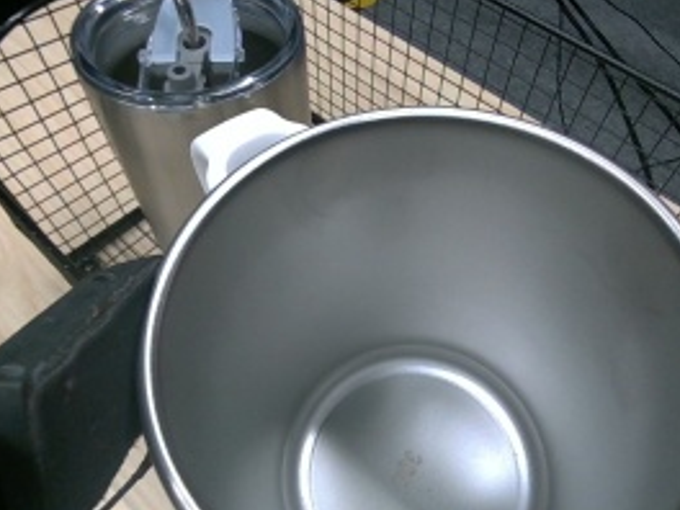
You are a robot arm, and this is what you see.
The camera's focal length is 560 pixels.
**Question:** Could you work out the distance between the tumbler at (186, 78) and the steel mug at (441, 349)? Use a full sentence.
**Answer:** A string stretched from the tumbler at (186, 78) to the steel mug at (441, 349) would measure 141 mm.

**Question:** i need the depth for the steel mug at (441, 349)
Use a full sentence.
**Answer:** The camera sees the steel mug at (441, 349) at a depth of 119 mm.

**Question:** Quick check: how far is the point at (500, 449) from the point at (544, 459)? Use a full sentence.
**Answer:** Going straight from the point at (500, 449) to the point at (544, 459) covers 8 mm.

